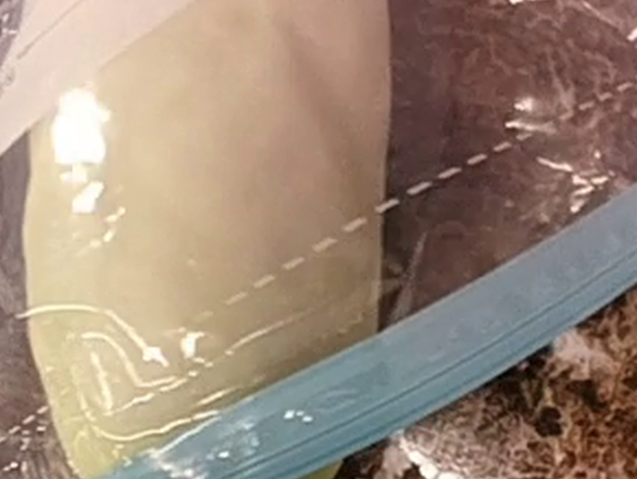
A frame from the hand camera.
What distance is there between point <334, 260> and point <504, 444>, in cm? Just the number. 6.2
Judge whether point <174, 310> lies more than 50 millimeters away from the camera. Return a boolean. true
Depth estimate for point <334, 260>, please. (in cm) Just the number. 11.1
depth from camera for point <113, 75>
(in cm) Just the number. 10.9
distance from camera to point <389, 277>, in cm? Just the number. 15.9
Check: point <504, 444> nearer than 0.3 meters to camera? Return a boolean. true
